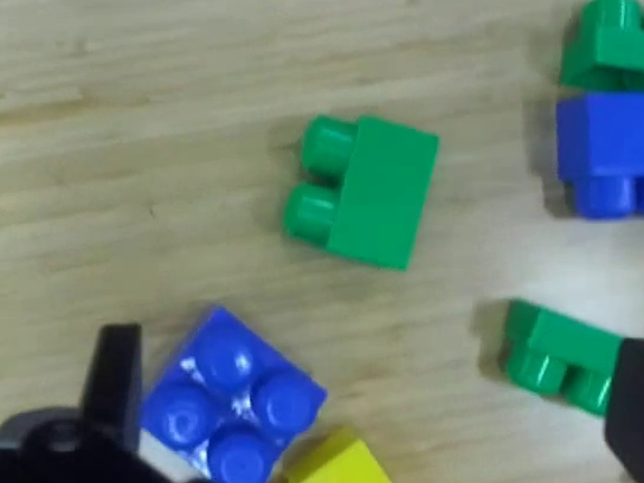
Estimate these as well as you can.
If the small green block at column 560, row 362 is the target, which direction of camera turn would correct the aim, left or right?
right
Would 'it's to the right of the square blue block at column 233, row 401' be a correct hint for locating the small green block at column 560, row 362 in this photo?
yes
